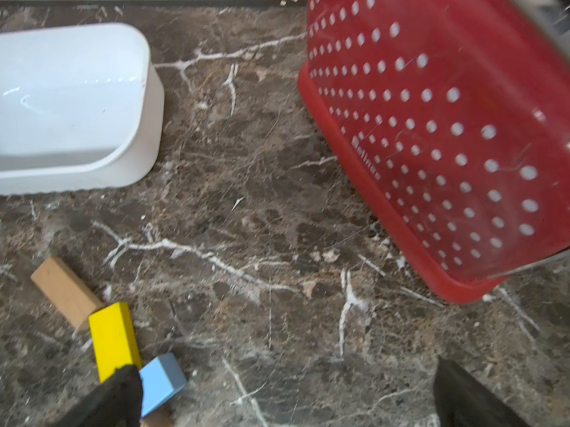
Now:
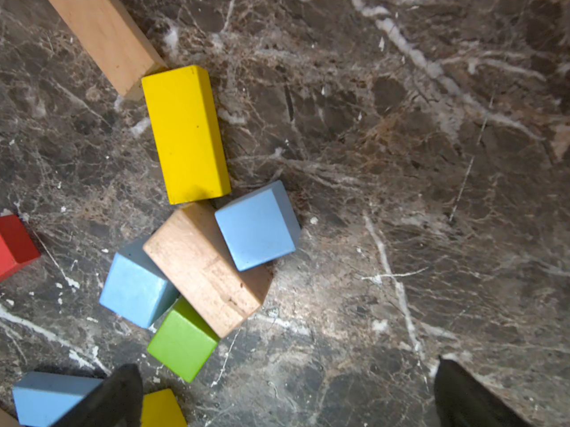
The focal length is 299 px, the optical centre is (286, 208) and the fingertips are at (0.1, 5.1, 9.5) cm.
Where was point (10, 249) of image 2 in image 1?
out of view
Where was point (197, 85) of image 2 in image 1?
[119, 311]
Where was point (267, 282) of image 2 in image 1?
out of view
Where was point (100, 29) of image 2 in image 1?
[67, 296]
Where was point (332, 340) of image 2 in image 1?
out of view
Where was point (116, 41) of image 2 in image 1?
[75, 300]
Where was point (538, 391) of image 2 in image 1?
out of view
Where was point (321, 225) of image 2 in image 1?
[199, 374]
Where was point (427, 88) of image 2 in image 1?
[238, 281]
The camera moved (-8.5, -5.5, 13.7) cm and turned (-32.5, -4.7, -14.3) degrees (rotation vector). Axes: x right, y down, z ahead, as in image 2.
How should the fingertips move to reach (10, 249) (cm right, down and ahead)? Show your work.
Same point in image 1: out of view, so can't triangulate
Depth by eye ~ 17.6 cm
Right of the camera ~ -16.4 cm
Down from the camera ~ 2.3 cm
From the fingertips = (right, down, depth) - fingertips = (-16.4, 2.3, 17.6) - (0.1, 5.1, 9.5) = (-16.5, -2.8, 8.1) cm
Is that point where the fingertips would close? no
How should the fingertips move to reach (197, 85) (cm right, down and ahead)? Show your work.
Same point in image 1: (119, 311)
Lens distortion: small
Corrected for the turn = (119, 311) rotated by (32.5, 4.7, 14.3) degrees = (151, 97)
Parallax in x = 151 - 197 = -46 px
Pixels from centre = 151 - 286 = -135 px
Depth = (focal length * move right - pixels from centre * move ahead) / parallax = (299 * (-8.5) - (-135) * 13.7) / (-46) = (-2541.5 - (-1849.5)) / (-46) = -692 / (-46) = 15.0 cm
Right of the camera ~ -4.5 cm
Down from the camera ~ -5.7 cm
From the fingertips = (right, down, depth) - fingertips = (-4.5, -5.7, 15.0) - (0.1, 5.1, 9.5) = (-4.6, -10.8, 5.5) cm
Is that point where the fingertips would close? no
